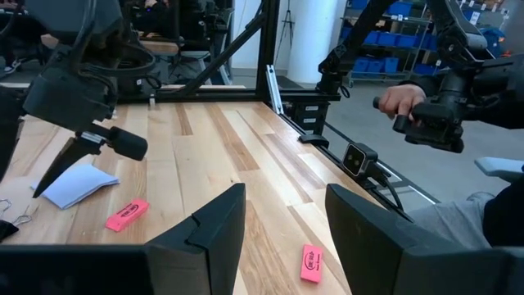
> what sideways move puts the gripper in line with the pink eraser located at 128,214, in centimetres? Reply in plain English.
The lateral move that lines the hand up with the pink eraser located at 128,214 is 16.9 cm left.
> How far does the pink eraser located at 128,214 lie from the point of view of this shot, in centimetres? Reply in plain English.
The pink eraser located at 128,214 appears at a camera distance of 30.7 cm.
